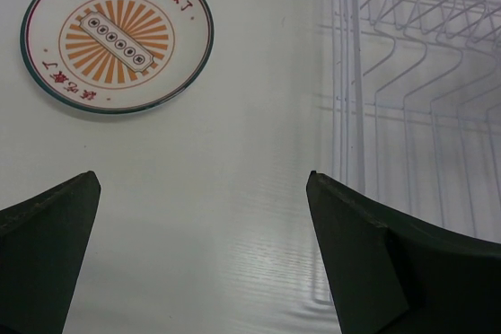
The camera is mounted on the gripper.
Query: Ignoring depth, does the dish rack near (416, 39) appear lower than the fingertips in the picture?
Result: no
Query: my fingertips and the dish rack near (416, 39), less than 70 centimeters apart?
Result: yes
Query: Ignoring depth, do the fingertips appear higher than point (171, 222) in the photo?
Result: yes
